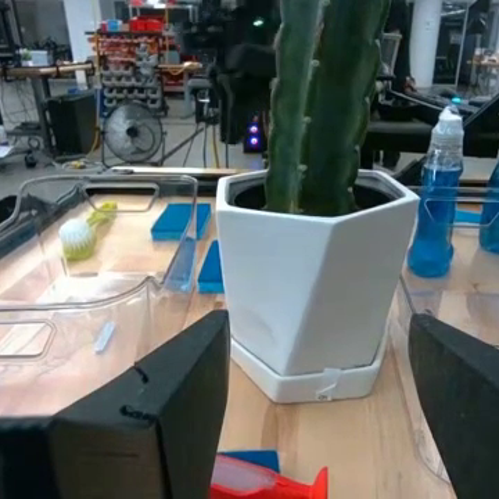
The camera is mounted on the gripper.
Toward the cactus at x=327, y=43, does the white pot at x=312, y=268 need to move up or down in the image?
up
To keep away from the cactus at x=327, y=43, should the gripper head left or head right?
left
